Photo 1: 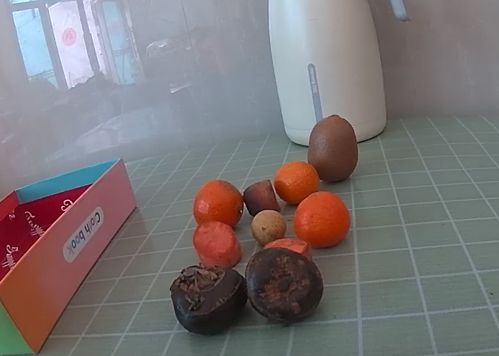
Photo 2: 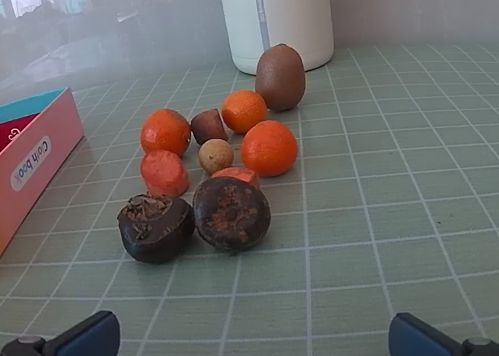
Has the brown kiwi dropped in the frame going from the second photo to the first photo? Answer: yes
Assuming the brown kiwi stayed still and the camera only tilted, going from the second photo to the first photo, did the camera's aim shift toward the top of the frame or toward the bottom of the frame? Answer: toward the top of the frame
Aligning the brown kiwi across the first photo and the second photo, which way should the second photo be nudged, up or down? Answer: down
